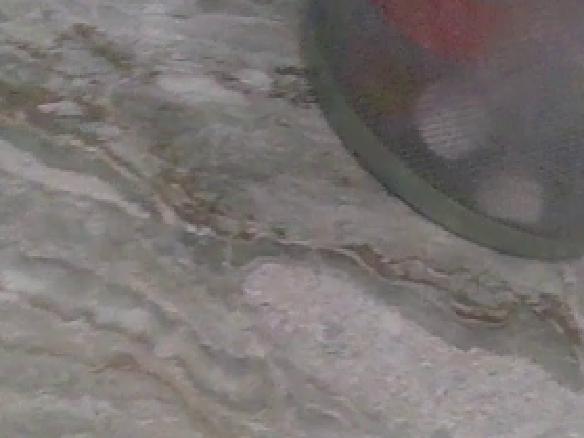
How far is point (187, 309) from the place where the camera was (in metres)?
0.312

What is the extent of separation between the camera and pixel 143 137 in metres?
0.355

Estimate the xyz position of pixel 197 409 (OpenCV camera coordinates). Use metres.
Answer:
(-0.033, 0.067, 0.289)

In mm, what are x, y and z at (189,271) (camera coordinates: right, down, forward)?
(-39, 21, 323)

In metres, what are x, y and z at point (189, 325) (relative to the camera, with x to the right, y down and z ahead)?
(-0.037, 0.040, 0.308)

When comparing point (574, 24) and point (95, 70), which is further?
point (95, 70)

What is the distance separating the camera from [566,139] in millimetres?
343

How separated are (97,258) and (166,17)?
14.1 cm

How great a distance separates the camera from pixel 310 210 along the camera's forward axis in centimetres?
36.4

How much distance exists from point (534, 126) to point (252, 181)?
0.122m

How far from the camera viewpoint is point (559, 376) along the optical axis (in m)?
0.358

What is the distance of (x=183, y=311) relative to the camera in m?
0.311

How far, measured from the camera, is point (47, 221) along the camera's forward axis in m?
0.314

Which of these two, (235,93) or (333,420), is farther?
(235,93)

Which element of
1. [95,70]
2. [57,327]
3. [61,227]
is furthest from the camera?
[95,70]

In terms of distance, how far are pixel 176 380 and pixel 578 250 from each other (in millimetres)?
221

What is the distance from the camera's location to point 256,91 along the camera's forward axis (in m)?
0.397

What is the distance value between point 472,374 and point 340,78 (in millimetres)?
151

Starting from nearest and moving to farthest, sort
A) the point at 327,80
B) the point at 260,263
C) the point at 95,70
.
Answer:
the point at 260,263 → the point at 95,70 → the point at 327,80

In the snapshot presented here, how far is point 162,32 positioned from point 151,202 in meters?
0.098

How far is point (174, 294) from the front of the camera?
12.35 inches

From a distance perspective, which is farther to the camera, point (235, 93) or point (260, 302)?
point (235, 93)

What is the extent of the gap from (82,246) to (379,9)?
0.519 ft
